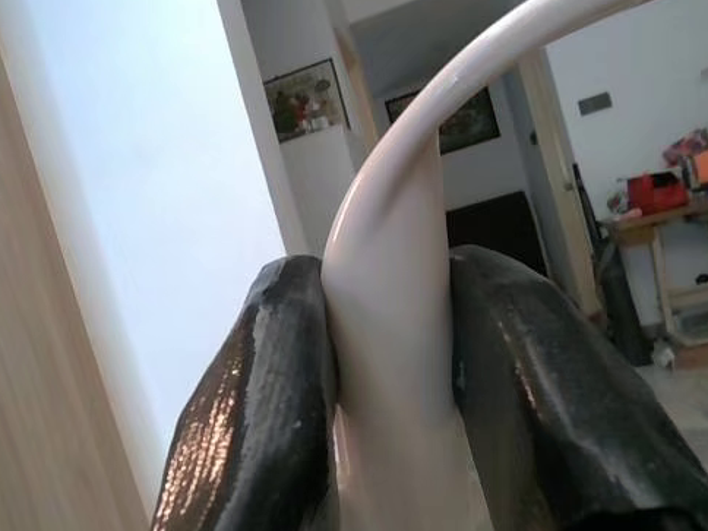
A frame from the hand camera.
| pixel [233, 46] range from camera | 1.112 meters |
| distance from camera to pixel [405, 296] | 0.079 meters |
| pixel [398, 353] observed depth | 0.081 meters |
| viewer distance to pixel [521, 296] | 0.070 meters |
